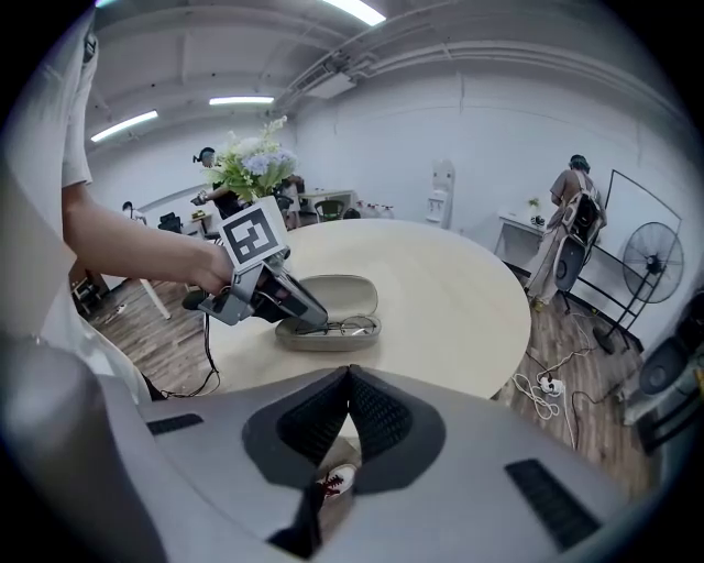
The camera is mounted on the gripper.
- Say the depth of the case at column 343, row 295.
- 33.3 centimetres
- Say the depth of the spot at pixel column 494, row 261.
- 49.2 centimetres
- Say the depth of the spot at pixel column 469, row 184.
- 182.4 centimetres
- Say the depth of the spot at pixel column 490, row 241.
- 197.6 centimetres
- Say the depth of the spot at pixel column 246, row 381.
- 21.3 centimetres
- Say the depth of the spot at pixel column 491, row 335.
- 25.3 centimetres
